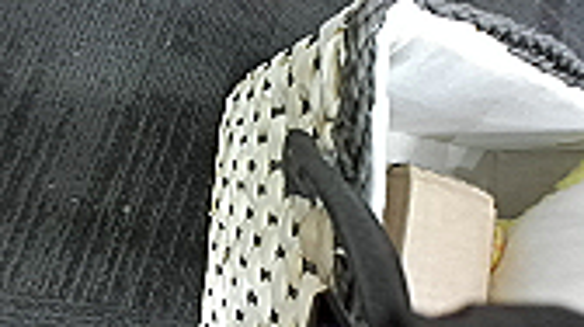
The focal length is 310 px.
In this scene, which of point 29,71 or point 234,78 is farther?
point 234,78

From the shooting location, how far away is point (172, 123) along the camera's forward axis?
0.253 metres

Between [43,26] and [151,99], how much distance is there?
82 millimetres

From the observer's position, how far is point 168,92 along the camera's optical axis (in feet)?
0.829

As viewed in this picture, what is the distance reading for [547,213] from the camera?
0.236 m

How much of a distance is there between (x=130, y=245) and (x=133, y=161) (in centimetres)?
6.3

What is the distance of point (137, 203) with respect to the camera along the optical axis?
0.238 m

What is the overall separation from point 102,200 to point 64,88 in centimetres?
8.3

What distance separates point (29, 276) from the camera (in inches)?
8.06

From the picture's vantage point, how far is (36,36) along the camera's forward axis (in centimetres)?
21.3

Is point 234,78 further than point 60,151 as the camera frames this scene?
Yes

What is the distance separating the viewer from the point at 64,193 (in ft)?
0.709

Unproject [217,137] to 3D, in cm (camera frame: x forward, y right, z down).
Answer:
(26.9, -6.1, -3.0)

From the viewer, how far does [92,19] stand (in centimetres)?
23.0

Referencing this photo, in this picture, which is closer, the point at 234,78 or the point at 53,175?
the point at 53,175

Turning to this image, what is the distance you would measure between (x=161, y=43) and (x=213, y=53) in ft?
0.140

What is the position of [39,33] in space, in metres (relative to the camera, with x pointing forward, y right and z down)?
(0.214, -0.172, -0.096)

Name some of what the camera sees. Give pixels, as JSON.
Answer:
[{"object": "tan box", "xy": [439, 234]}, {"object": "woven basket", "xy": [262, 217]}]
